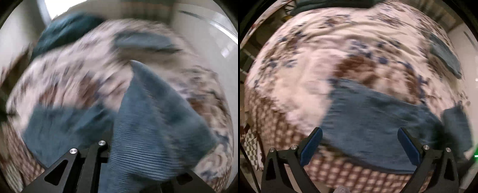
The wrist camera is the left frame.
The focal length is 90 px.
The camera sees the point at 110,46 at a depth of 178 millimetres.
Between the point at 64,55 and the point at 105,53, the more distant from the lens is the point at 64,55.
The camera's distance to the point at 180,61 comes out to 132 millimetres.
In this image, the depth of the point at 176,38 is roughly 176 millimetres.
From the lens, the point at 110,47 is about 174 millimetres away.
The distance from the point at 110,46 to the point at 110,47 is 8 millimetres.
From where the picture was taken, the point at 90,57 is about 165 millimetres away.
